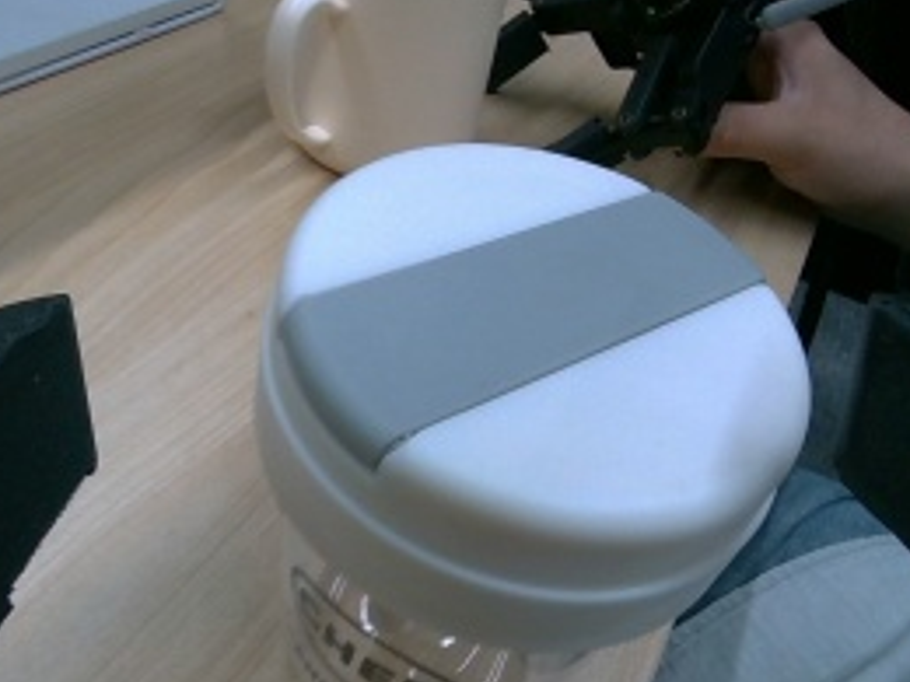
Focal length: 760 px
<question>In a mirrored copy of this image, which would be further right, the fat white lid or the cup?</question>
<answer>the cup</answer>
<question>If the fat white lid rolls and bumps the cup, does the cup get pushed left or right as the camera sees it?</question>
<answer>left</answer>
